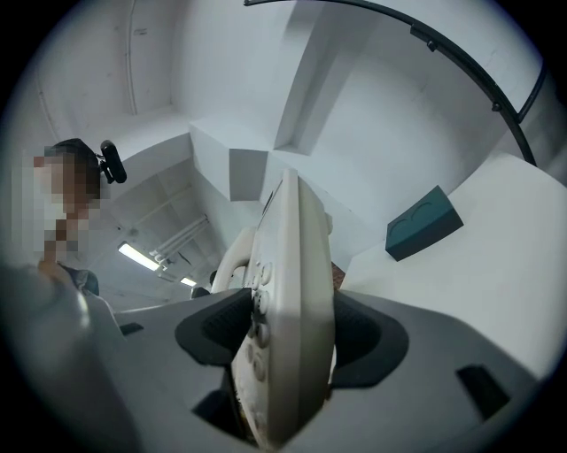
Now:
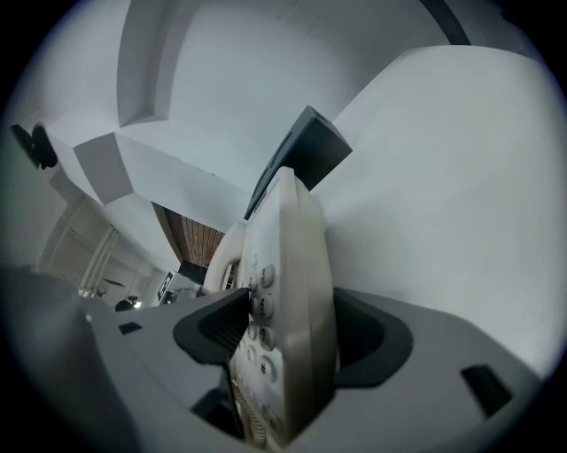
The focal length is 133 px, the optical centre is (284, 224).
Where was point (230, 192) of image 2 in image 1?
hidden
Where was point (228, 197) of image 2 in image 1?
hidden
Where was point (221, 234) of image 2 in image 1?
hidden
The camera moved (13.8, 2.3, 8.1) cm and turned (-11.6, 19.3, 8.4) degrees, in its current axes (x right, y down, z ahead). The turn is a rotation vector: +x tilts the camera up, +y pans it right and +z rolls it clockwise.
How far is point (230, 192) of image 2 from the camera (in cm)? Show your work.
Same point in image 1: hidden, so can't triangulate
Estimated depth ≈ 46.9 cm
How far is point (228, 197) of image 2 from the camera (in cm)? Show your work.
Same point in image 1: hidden, so can't triangulate
Estimated depth ≈ 49.1 cm
